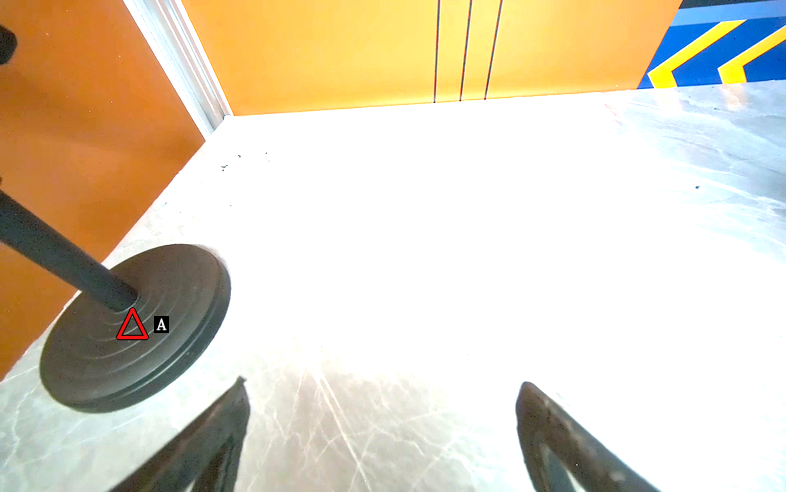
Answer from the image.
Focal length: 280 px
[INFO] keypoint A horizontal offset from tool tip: Left by 163 mm.
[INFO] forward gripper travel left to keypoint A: 72 mm.
